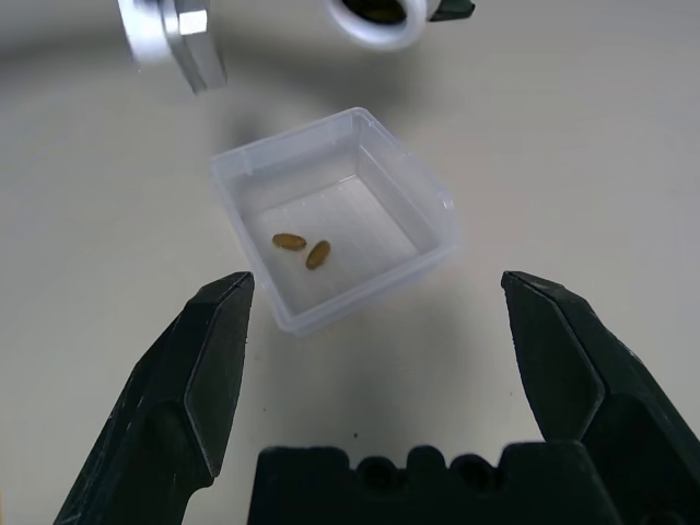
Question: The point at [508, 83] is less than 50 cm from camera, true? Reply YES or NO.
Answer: YES.

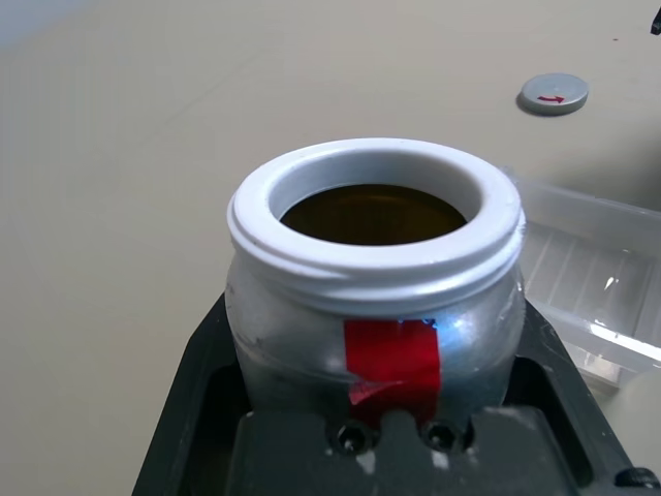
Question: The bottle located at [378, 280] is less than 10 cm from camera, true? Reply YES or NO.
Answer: YES.

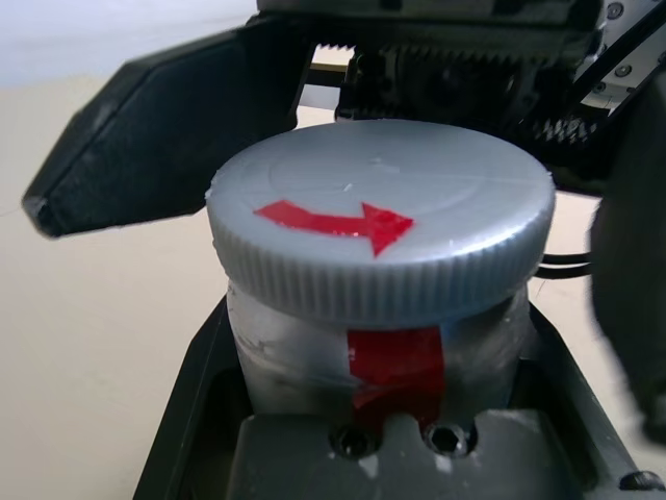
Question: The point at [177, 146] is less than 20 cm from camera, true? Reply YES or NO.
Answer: YES.

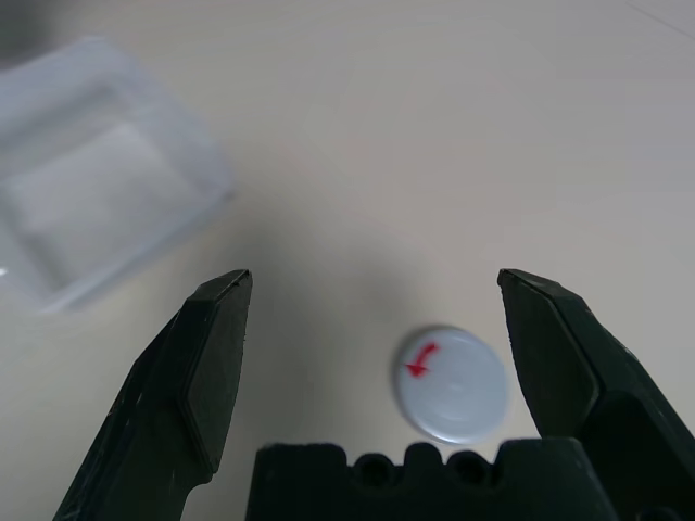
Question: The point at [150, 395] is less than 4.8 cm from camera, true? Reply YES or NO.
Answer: NO.

